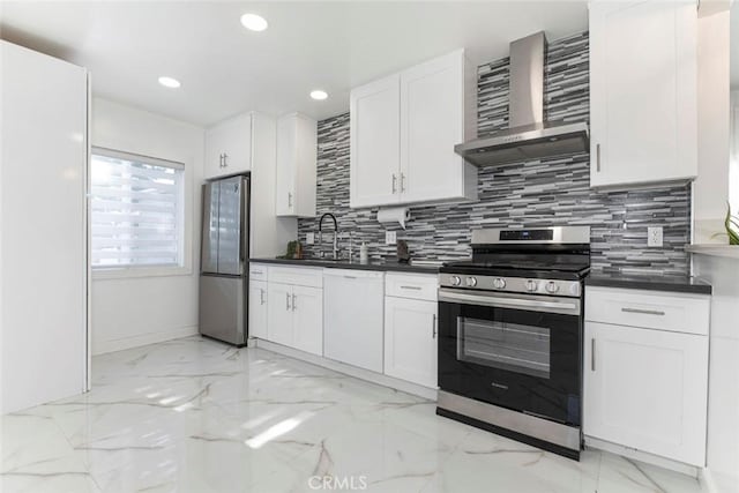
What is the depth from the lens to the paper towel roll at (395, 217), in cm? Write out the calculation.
Edges: (377, 210), (410, 218)
Real size parallel to the image plane ≈ 28.8 cm
Apparent size = √((410 − 377)² + (218 − 210)²) = 34 px
Focal length ≈ 360 px
Distance = focal length × real size ÷ apparent size = 360 × 28.8 ÷ 34 = 304.9 cm
